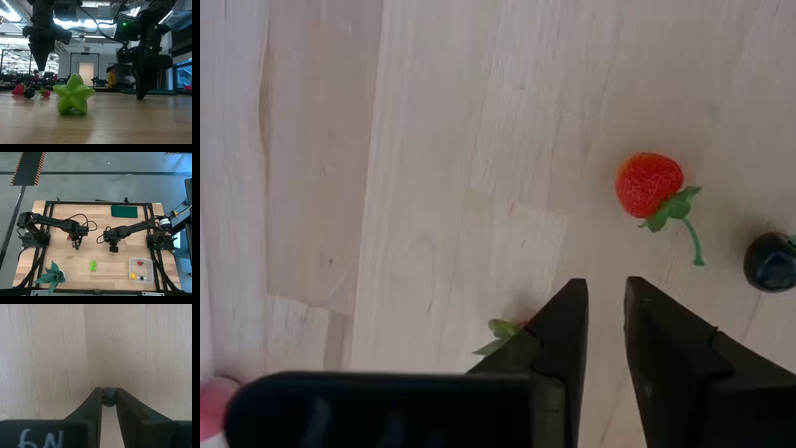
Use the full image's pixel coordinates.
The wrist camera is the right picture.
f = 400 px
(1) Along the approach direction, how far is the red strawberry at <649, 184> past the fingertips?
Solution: 56 mm
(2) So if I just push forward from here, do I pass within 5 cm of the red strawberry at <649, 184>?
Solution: yes
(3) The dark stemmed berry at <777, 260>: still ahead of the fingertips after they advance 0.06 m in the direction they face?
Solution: no
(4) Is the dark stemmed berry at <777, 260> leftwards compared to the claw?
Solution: no
